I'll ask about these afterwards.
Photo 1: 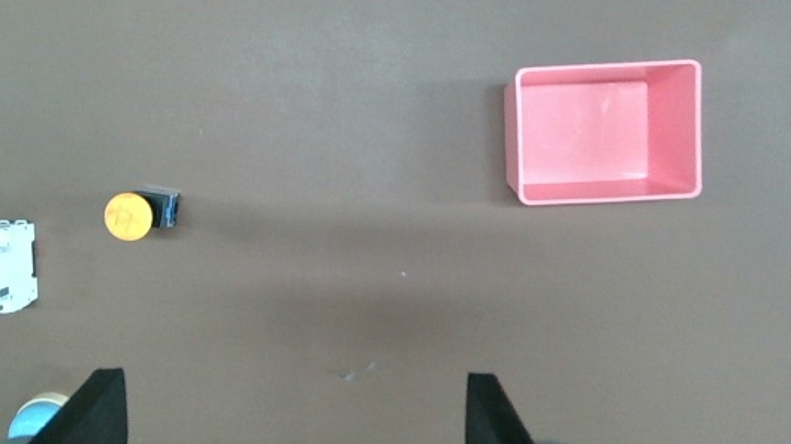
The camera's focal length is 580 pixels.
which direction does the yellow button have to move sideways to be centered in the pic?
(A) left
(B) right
(B) right
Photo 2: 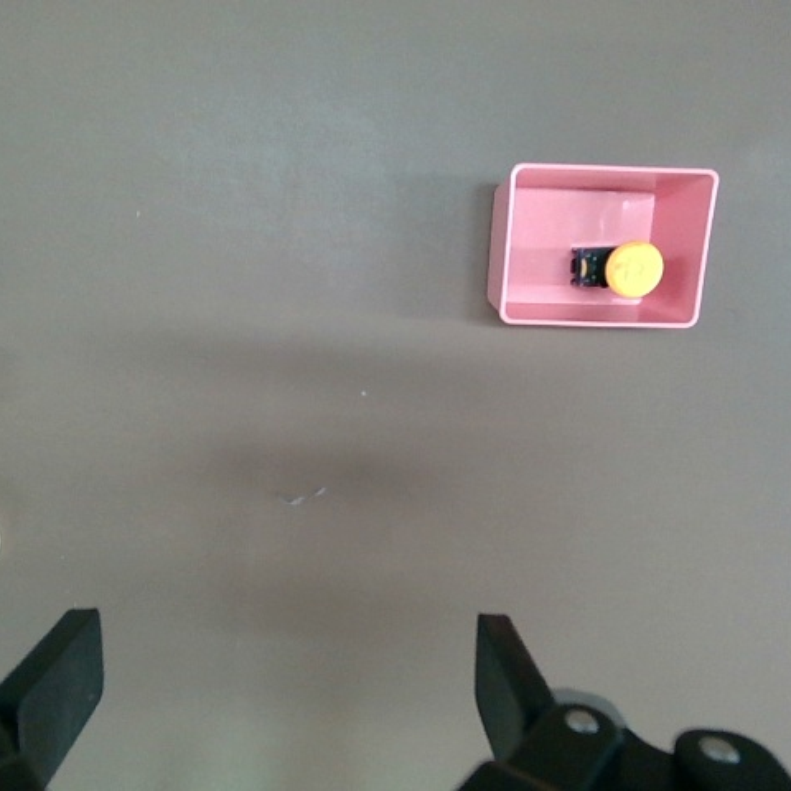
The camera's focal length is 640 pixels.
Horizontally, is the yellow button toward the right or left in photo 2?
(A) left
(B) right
(B) right
